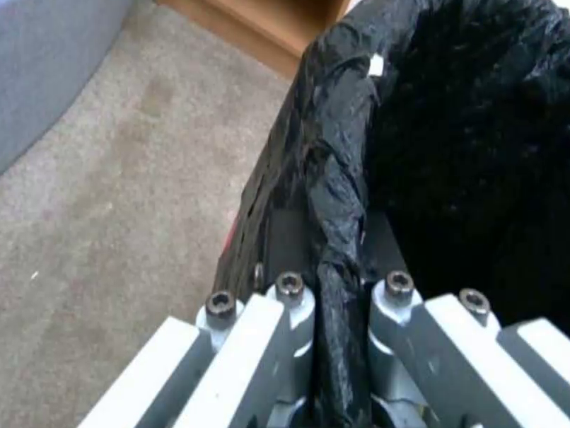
How far back from the lens is point 529,235? Use inches.
8.5 in.
I'm trying to tell which is farther from the camera, point 527,101 or point 371,343.
Point 527,101.
I need to know: is point 292,371 over 6 in from the camera? Return a boolean.
False
How far do you reckon point 58,229 is from point 292,371? Use inches.
18.5 in.
closer to camera: point 58,229 or point 312,161?
Point 312,161.
Now find how far point 360,100 is from point 312,161. Use inches.
0.8 in.
